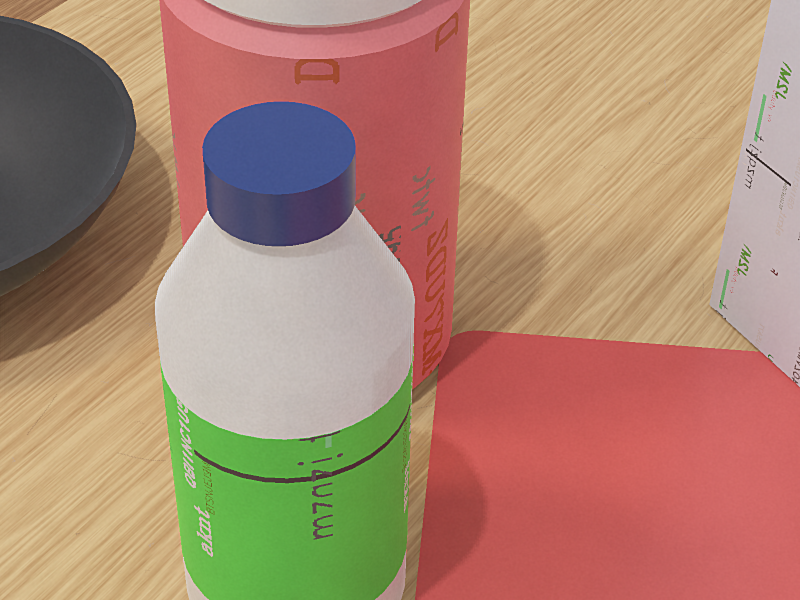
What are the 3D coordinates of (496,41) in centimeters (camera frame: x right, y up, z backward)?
(3.5, 9.4, -58.4)

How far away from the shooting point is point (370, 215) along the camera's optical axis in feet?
1.287

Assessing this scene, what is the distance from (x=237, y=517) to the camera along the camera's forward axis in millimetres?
351

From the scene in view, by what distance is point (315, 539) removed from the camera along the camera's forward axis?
0.354 meters

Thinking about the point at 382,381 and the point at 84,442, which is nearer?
the point at 382,381

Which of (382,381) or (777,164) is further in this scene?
(777,164)

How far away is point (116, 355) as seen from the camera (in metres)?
0.462

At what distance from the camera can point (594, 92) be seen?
0.562 m

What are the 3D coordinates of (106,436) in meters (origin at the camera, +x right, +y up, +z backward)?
(-0.080, -0.037, -0.438)

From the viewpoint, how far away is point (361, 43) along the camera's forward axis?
0.360 meters

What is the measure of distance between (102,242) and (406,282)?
0.182 metres

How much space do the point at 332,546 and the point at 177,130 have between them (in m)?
0.113

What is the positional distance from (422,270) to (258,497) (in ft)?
0.314

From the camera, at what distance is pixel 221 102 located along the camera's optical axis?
0.374 metres

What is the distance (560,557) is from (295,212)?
0.146 metres

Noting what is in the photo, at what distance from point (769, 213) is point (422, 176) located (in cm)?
10.6

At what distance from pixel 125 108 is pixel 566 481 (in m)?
0.176

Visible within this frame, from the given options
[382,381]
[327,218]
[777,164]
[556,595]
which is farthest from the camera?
[777,164]

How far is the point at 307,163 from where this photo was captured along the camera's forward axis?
0.310m

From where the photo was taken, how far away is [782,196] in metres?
0.432

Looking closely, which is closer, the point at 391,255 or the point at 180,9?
the point at 391,255

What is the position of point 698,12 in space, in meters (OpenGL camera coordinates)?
(0.112, 0.108, -0.601)

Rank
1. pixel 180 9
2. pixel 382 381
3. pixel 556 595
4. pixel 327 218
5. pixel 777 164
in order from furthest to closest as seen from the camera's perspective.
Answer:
pixel 777 164, pixel 556 595, pixel 180 9, pixel 382 381, pixel 327 218
